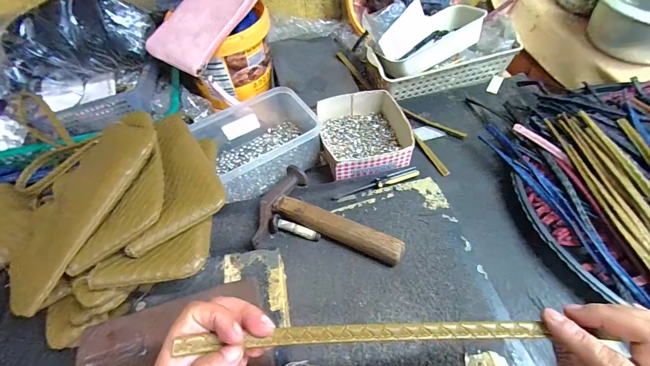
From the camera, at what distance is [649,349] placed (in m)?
0.186

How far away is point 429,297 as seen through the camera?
382 millimetres

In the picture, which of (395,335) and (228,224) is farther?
(228,224)

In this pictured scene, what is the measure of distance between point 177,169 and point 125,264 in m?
0.119

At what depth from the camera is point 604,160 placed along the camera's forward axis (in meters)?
0.450

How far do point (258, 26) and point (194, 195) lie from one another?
35.4cm

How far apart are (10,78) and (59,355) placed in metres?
0.407

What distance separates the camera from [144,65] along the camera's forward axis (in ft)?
1.707

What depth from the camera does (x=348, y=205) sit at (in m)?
0.461

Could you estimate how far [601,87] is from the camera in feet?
1.849

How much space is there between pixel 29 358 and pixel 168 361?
1.147ft

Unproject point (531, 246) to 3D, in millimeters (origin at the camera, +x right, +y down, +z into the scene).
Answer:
(286, 88, 445)

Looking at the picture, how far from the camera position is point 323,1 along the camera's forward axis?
70.9 centimetres

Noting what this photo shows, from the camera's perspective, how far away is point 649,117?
0.503 meters

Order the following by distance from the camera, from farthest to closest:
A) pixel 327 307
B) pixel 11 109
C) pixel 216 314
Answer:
pixel 11 109
pixel 327 307
pixel 216 314

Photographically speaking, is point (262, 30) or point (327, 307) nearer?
point (327, 307)

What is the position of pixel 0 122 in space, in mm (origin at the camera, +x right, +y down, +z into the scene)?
(-533, -100, 527)

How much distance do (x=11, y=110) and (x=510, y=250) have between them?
0.806m

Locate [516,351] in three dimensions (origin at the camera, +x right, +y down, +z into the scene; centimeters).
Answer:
(20.5, 18.0, 34.4)

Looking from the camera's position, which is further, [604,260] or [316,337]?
[604,260]

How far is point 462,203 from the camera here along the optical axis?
1.588ft

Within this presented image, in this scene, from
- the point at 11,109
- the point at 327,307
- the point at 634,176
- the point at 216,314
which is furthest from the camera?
the point at 11,109

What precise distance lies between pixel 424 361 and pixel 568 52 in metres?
0.711
